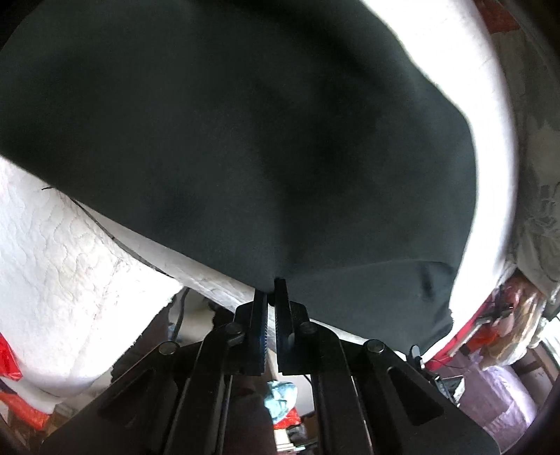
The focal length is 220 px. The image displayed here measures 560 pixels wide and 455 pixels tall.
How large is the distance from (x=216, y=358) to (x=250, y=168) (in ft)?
0.337

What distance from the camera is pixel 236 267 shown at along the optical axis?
0.135m

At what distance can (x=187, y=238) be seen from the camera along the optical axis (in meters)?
0.130

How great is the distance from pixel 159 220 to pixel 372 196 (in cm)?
14.6

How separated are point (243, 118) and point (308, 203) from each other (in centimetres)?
6.7

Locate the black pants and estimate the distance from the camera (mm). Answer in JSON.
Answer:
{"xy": [245, 140], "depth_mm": 121}

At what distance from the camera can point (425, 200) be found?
6.04 inches

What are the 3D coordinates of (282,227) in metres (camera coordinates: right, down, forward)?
(0.005, -0.003, 0.136)

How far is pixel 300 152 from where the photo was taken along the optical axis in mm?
128

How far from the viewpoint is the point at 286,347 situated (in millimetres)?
78

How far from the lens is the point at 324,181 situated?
134 mm

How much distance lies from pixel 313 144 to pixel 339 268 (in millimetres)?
89

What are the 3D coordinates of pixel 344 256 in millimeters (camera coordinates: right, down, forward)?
(50, 17, 149)

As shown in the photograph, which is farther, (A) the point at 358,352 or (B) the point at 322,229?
(B) the point at 322,229

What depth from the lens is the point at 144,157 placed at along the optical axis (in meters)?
0.112

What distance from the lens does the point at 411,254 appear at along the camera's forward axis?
17.2cm

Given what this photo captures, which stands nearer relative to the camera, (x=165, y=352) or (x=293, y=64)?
(x=165, y=352)
